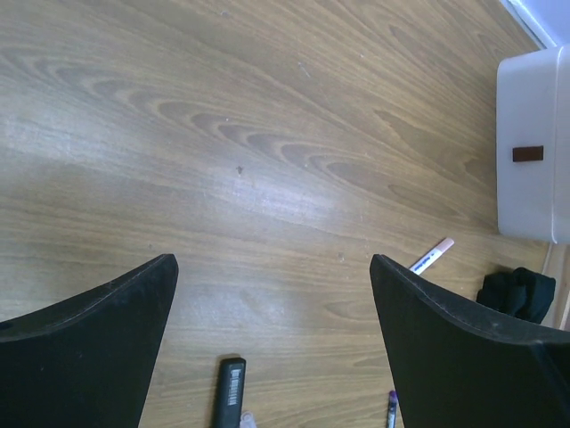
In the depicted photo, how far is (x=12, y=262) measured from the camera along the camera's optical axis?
0.229 meters

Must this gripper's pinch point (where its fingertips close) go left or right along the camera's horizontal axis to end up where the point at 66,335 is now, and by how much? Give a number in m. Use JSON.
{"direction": "left", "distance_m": 0.042}

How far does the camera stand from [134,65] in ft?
0.829

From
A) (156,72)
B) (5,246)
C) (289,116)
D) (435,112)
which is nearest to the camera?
(5,246)

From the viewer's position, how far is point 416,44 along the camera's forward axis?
40.8 cm

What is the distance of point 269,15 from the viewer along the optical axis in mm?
304

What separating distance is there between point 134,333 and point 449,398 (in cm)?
9.1

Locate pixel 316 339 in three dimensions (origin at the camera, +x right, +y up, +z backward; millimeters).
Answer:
(32, -131, -379)

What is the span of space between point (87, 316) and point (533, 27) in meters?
0.712

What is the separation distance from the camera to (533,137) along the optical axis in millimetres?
483

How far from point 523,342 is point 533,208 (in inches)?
21.84

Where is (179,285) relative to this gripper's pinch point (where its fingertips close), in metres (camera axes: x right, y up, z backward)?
(-0.084, -0.037, -0.141)

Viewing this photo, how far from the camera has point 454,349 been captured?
0.251ft

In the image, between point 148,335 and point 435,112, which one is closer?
point 148,335

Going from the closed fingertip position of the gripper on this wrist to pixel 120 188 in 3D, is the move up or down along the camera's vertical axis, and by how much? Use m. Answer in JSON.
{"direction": "up", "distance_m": 0.041}

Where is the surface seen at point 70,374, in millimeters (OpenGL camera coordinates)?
(-49, -35, -78)

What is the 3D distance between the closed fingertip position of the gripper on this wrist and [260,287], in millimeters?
191

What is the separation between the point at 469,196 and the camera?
1.658 feet

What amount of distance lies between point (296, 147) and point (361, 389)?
1.000 ft

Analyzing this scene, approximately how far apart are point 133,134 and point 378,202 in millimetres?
269

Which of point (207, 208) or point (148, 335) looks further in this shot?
point (207, 208)

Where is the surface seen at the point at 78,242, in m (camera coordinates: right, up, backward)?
(-0.149, -0.017, -0.248)

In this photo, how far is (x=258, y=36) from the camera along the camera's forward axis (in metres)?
0.301

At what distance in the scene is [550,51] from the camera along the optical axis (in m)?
0.456

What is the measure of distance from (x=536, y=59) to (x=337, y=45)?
31.3 cm

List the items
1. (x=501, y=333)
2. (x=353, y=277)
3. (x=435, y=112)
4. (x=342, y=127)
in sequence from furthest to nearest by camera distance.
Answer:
(x=435, y=112), (x=353, y=277), (x=342, y=127), (x=501, y=333)

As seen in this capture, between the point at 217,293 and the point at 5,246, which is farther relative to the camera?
the point at 217,293
